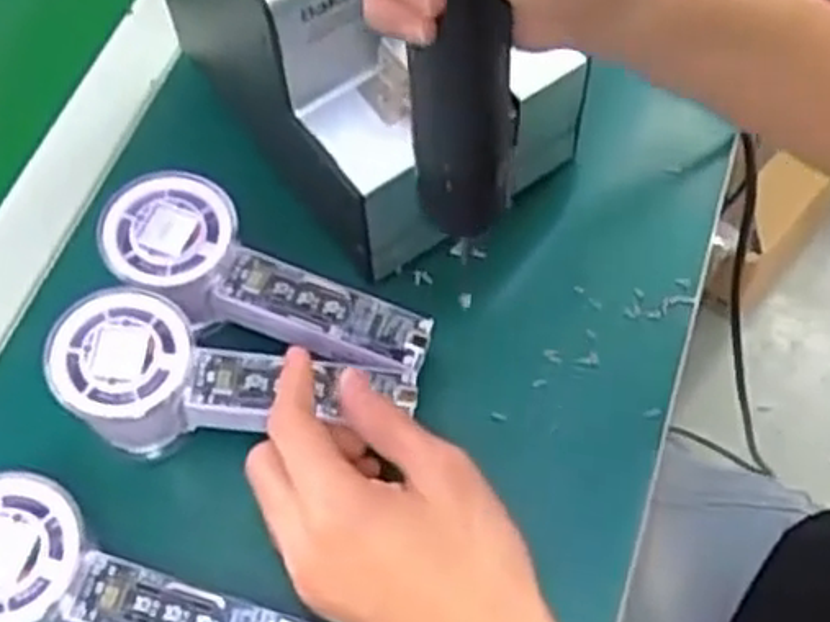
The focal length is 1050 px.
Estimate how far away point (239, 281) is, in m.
0.44
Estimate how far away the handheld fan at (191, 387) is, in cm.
44.3
